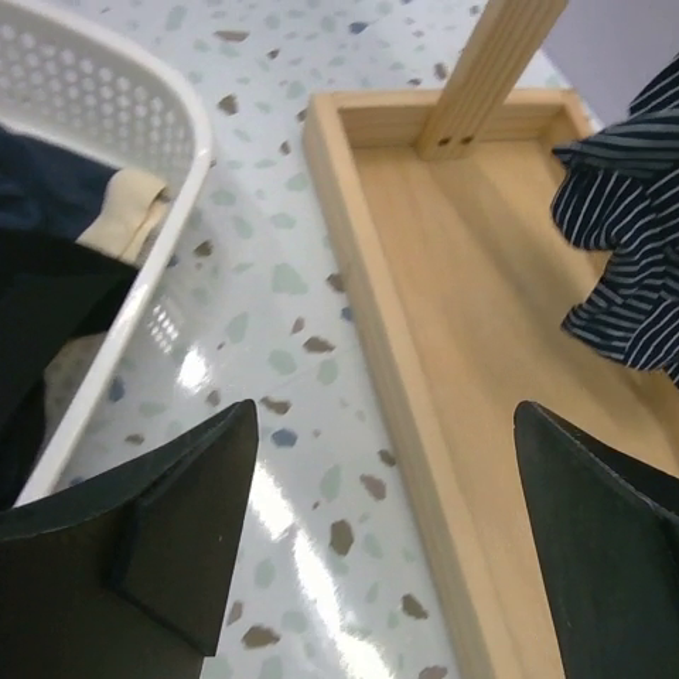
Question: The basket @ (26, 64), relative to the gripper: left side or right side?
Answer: Left.

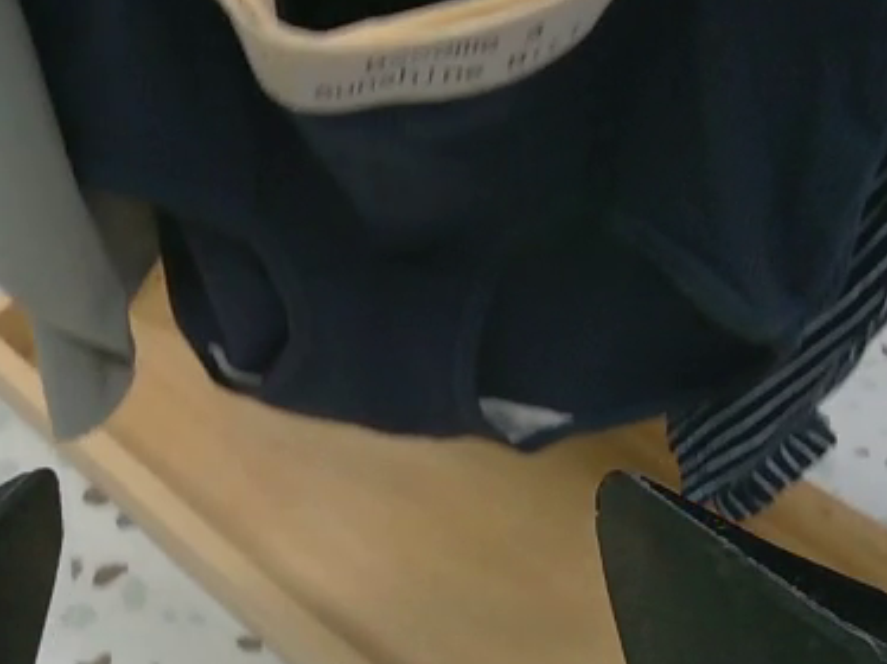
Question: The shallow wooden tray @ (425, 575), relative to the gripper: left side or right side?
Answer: Right.

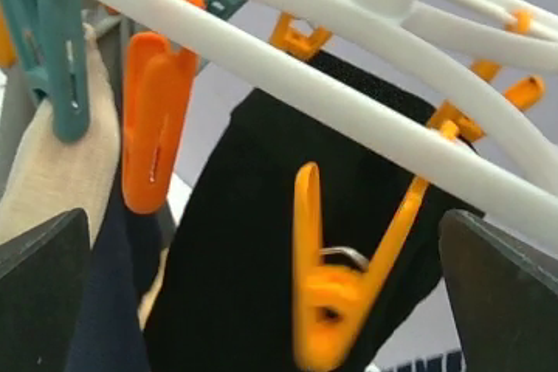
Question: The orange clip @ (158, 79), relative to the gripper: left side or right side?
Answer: Left.

